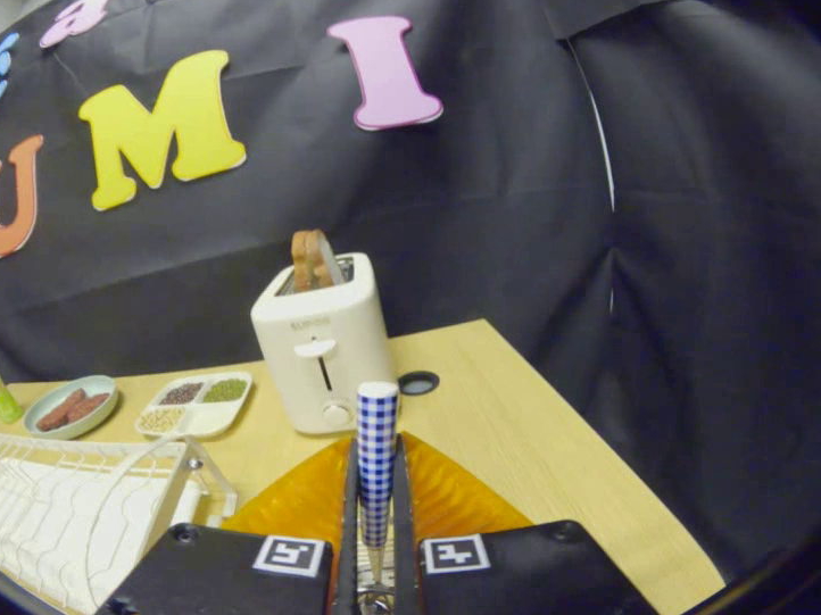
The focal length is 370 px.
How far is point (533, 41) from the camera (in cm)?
52.9
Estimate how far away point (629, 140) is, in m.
0.513
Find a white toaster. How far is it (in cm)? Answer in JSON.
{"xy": [318, 325], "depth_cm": 31.4}
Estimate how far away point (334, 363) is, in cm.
32.2
